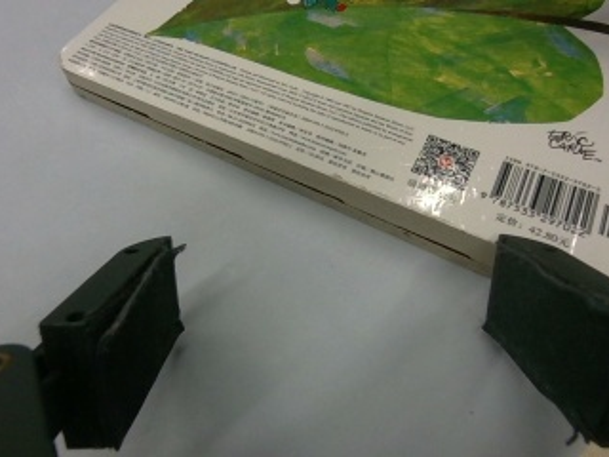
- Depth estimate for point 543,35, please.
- Around 0.137 m.
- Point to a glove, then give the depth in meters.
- I don't see any glove in this image.
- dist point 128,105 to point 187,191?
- Roughly 0.036 m.
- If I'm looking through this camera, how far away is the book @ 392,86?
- 0.117 m or so.
